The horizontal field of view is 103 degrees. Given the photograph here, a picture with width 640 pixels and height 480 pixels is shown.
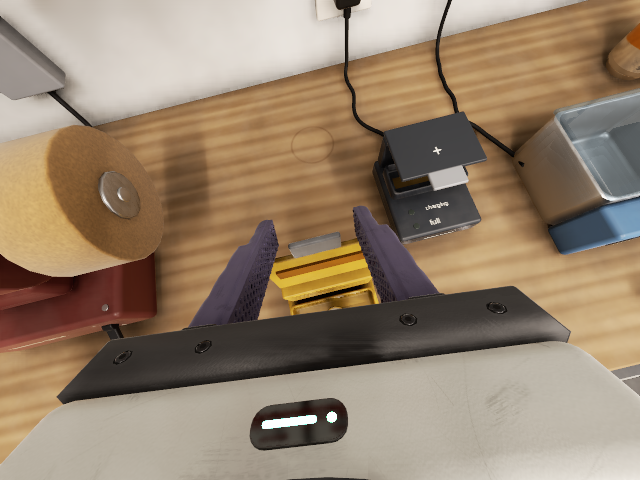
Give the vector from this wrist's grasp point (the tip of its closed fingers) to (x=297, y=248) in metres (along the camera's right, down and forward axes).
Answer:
(-0.012, 0.017, -0.019)

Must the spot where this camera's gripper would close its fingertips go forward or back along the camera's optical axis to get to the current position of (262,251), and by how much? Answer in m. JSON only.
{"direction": "back", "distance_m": 0.049}

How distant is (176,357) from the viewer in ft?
0.23

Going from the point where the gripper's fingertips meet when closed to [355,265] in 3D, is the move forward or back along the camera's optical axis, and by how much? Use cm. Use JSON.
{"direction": "forward", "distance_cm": 4.5}

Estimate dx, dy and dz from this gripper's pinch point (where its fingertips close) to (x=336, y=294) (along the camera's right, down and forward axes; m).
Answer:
(0.025, 0.079, 0.108)

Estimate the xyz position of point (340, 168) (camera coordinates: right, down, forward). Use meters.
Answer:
(0.032, -0.112, 0.398)

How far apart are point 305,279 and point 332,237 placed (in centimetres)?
8.6

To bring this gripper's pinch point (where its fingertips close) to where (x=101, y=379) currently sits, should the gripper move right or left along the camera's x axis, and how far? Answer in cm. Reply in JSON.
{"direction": "left", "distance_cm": 5.4}

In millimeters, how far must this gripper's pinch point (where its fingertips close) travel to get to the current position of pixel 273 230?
34

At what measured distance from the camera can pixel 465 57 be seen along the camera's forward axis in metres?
0.44

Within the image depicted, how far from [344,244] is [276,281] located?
0.267 feet

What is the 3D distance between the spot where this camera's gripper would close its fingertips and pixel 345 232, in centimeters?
16.6

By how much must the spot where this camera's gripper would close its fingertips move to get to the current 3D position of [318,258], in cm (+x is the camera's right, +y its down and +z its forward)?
(0.3, 2.6, 0.7)

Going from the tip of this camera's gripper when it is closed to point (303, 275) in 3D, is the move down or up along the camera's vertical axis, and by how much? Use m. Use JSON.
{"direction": "down", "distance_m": 0.045}

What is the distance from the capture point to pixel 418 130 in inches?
11.93

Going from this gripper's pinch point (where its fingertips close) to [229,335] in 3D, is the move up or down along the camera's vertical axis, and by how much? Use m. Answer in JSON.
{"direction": "down", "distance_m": 0.039}

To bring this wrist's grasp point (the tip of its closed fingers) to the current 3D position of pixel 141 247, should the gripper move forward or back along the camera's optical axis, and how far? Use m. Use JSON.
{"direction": "forward", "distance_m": 0.030}

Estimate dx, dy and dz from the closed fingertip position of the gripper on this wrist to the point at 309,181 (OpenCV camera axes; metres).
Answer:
(-0.012, -0.080, 0.188)

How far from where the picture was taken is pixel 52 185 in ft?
0.56

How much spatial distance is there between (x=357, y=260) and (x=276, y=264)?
7.9cm
